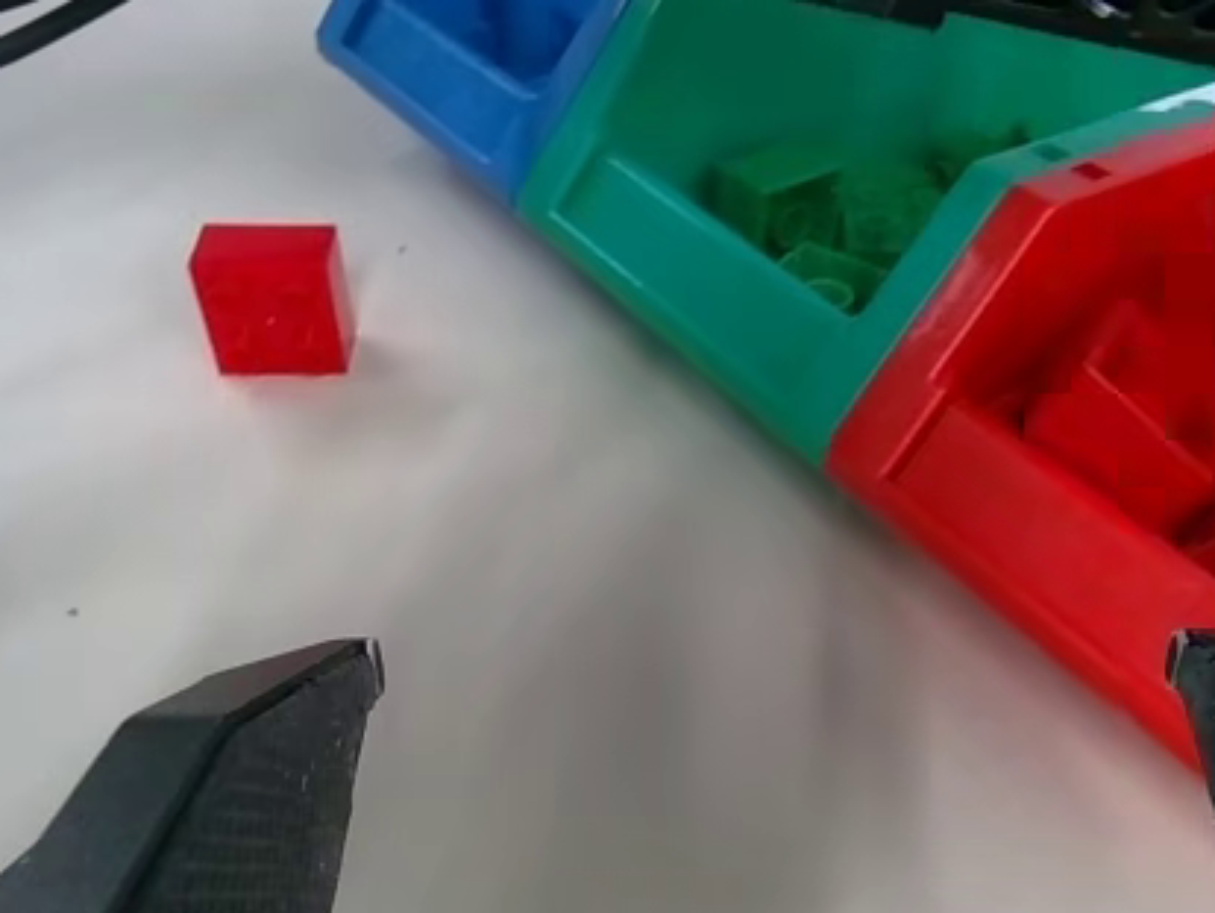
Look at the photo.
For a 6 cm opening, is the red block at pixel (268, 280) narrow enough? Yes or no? Yes.
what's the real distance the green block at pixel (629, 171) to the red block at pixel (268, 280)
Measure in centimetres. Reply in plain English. My estimate is 8.8 cm.
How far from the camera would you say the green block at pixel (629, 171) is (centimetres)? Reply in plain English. Approximately 27.7 cm.
